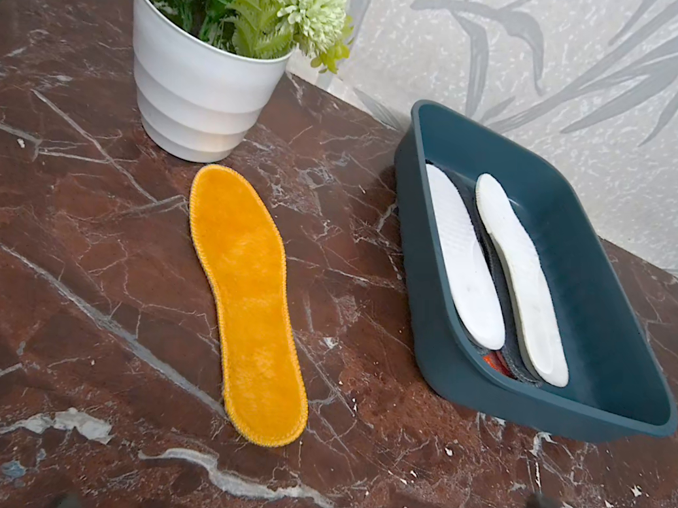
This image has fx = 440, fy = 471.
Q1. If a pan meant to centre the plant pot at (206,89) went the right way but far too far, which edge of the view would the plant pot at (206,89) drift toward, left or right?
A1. right

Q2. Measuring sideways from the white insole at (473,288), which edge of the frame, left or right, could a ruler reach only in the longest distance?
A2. left

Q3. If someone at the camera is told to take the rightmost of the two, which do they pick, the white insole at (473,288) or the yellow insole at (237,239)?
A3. the white insole

